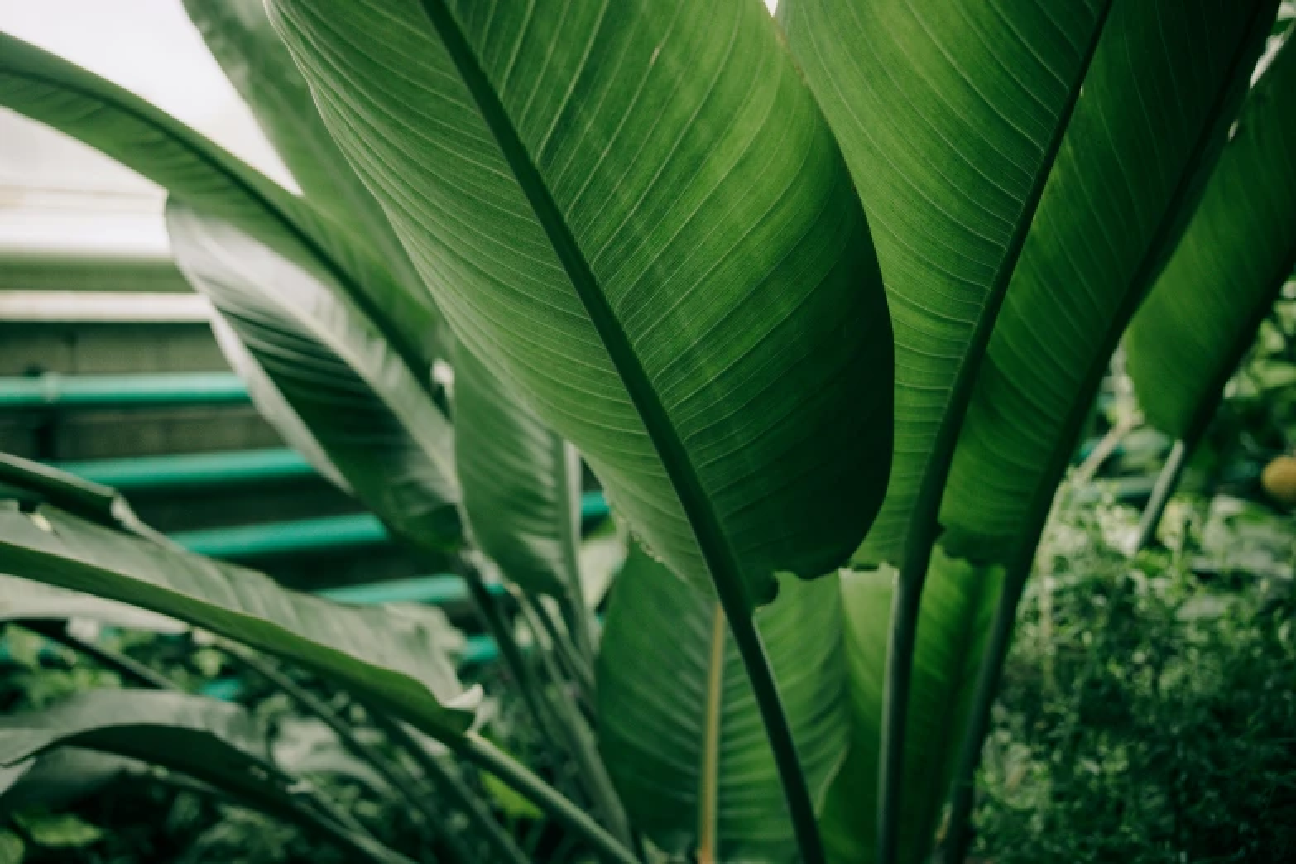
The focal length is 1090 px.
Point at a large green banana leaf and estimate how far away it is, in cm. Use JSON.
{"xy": [326, 373], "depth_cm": 128.8}
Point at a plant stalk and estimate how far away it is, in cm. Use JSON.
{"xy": [581, 745], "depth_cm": 144.6}
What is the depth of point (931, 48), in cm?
79.7
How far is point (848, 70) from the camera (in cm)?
82.1
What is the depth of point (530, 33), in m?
0.712
